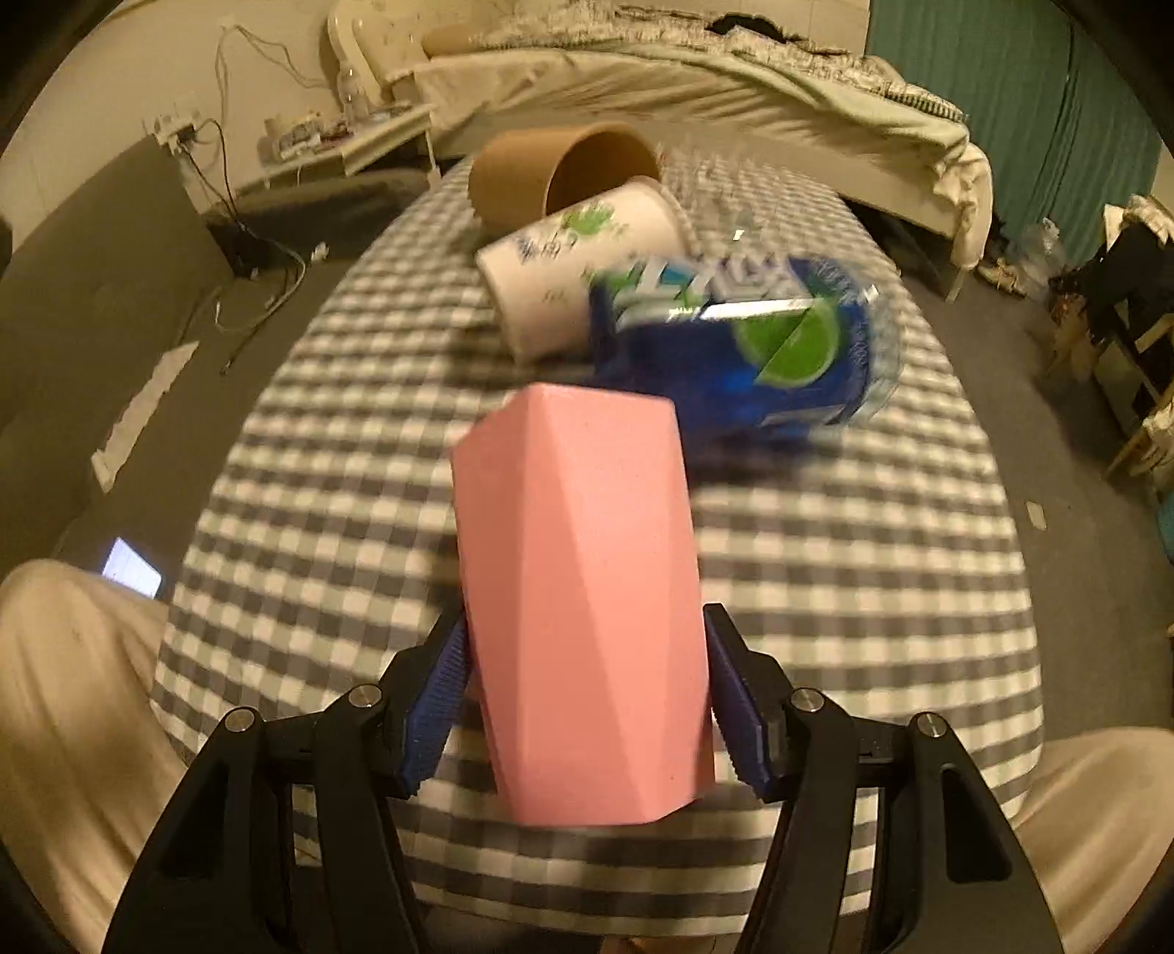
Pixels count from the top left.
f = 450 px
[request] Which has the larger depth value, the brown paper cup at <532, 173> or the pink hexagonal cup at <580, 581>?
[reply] The brown paper cup
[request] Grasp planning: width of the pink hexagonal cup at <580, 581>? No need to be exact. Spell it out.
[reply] Two inches
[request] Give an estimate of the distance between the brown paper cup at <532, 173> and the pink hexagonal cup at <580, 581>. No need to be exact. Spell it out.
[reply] Eight inches
